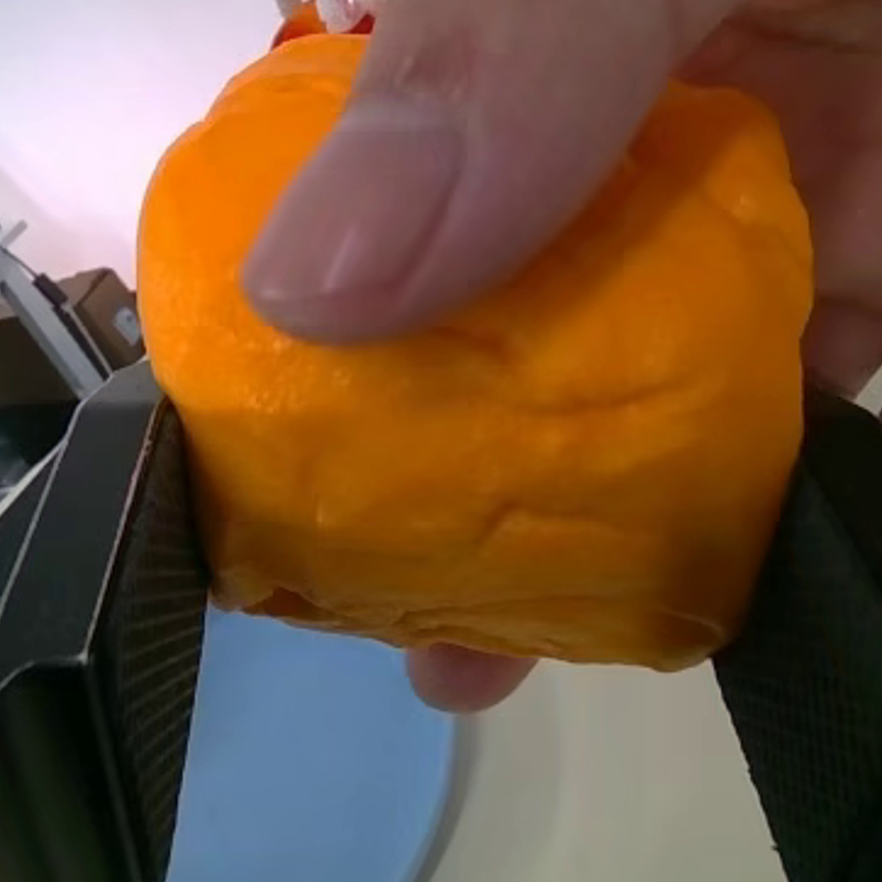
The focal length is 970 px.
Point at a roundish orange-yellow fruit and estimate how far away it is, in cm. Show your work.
Position in the image: (508, 386)
Edge pixels: (138, 303), (801, 405)
Span in the image = sqrt((801 - 138)^2 + (405 - 303)^2) = 671 px
Real span: about 5.2 cm
Distance = focal length * real span / span in the image = 970 * 5.2 / 671 = 7.5 cm
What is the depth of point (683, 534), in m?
0.070
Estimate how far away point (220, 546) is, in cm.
8.1
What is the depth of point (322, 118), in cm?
7.8
